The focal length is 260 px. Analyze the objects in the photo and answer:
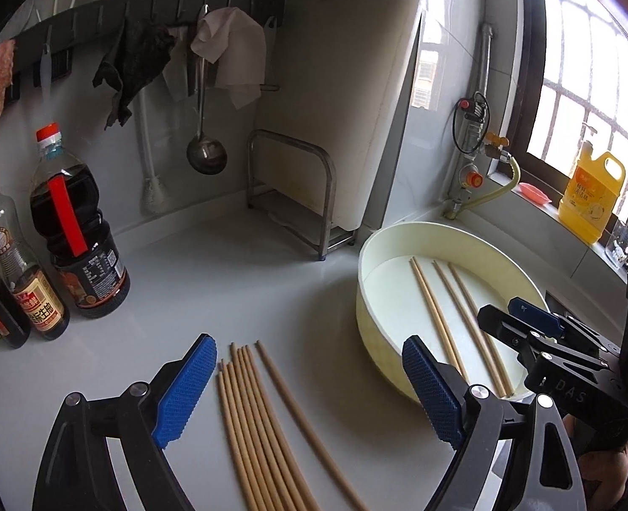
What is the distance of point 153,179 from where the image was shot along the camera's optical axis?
35.1cm

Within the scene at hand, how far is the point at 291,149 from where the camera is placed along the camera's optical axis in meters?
0.37

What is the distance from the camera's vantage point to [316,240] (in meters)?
0.41

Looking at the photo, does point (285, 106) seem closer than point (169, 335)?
No

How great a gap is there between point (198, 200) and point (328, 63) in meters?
0.33

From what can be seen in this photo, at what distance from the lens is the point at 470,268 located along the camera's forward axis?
382 millimetres

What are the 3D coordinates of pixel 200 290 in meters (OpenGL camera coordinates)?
(-0.157, -0.047, -0.332)

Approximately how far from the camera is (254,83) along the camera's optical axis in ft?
1.03

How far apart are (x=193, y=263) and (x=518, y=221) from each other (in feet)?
2.25

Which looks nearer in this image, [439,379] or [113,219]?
[439,379]

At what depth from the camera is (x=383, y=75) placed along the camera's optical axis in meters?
0.25

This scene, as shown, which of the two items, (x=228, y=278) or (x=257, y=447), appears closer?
(x=257, y=447)

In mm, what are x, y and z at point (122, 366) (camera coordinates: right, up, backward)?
(-224, -127, -221)

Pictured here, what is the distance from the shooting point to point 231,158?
17.54 inches

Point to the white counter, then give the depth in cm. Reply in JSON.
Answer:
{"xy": [208, 289], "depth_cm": 33.6}

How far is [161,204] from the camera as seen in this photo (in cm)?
38.2

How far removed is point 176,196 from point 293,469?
44.2 cm

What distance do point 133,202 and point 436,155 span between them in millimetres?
555
